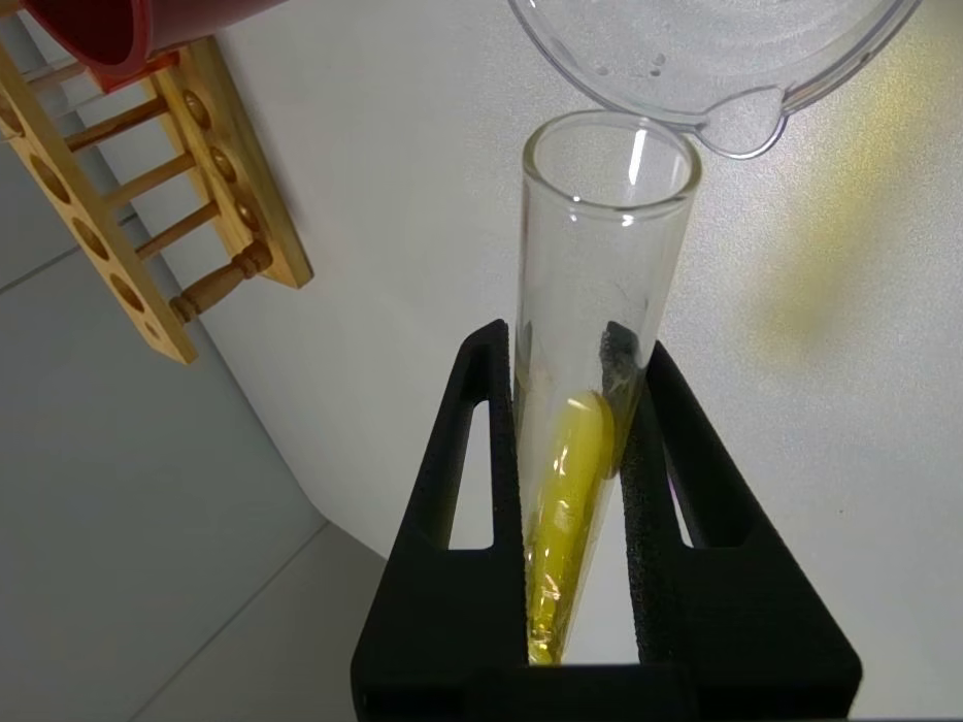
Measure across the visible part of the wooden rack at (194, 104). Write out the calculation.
True size ≈ 9.5 cm
Edges: (42, 187), (224, 63)
Apparent size = √((224 - 42)² + (187 - 63)²) = 220 px
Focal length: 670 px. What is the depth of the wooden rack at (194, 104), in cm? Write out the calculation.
Distance from the camera = focal length · true size / apparent size = 670 · 9.5 / 220 = 28.9 cm
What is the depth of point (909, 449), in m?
0.202
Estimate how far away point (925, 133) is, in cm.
14.6
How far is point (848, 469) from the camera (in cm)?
22.3
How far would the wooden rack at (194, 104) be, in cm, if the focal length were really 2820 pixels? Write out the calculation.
Distance from the camera = focal length · true size / apparent size = 2820 · 9.5 / 220 = 121.8 cm
